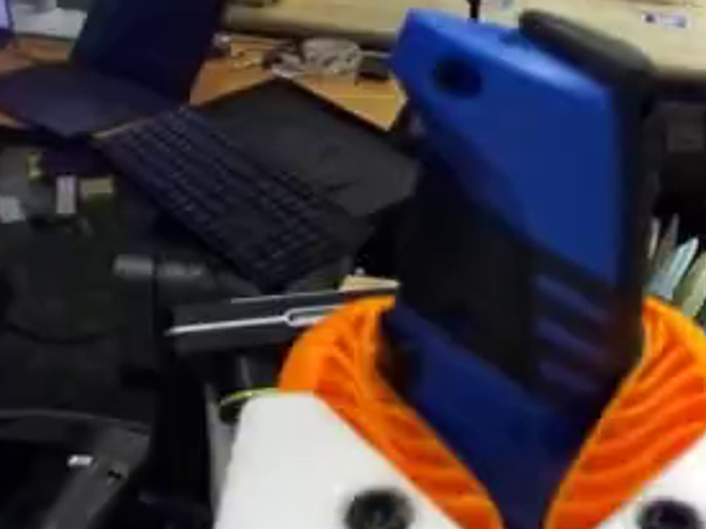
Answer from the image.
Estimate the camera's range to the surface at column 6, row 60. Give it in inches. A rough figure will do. ~73 inches
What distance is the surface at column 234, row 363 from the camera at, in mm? ~280 millimetres
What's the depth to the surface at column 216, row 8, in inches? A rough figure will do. ~68 inches
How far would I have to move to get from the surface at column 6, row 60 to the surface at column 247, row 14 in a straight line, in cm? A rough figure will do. ~56 centimetres
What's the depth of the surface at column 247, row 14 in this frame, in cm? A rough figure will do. ~221 centimetres
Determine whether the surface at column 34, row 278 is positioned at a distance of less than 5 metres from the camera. yes
